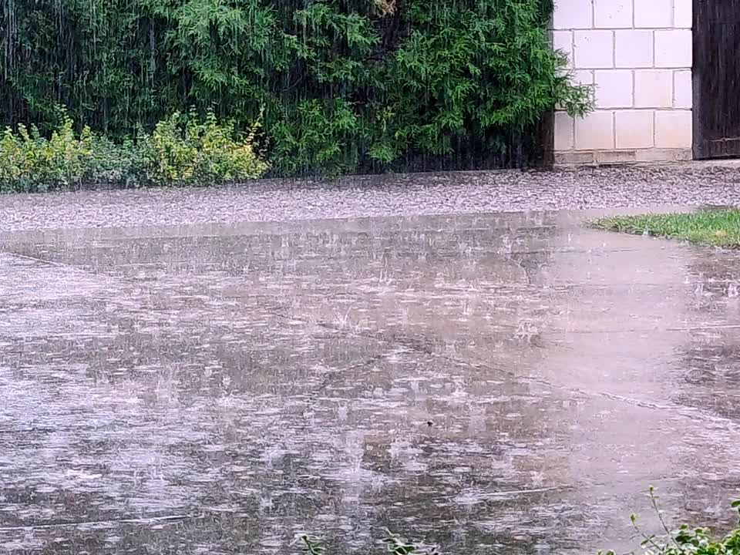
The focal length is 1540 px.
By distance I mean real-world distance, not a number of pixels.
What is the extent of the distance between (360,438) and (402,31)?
1051 centimetres

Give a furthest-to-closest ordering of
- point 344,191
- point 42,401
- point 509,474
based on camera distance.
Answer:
1. point 344,191
2. point 42,401
3. point 509,474

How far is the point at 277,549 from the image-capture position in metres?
3.76

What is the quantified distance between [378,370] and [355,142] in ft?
29.3

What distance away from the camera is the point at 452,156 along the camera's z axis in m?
15.7

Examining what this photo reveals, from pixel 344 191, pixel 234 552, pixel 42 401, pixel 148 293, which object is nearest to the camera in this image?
pixel 234 552

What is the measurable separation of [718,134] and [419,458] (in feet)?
39.3

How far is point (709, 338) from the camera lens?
6.55 m

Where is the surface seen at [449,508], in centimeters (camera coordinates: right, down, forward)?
(21, 61, 410)

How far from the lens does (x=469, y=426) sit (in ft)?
16.5

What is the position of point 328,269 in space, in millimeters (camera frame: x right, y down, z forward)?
(-236, -46, 8810)

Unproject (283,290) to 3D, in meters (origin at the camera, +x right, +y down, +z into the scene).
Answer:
(-0.45, 0.07, 8.05)

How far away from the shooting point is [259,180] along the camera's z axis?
14407 mm

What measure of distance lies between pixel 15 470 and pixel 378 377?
5.60 ft

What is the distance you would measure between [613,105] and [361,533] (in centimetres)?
1213

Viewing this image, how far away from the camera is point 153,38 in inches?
584

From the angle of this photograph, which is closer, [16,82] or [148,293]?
[148,293]

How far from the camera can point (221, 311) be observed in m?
7.42

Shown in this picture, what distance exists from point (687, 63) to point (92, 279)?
8.84m

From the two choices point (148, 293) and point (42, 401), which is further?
point (148, 293)

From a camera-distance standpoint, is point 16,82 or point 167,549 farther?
point 16,82

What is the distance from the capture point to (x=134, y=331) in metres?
6.89

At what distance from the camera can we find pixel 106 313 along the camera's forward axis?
7406 mm
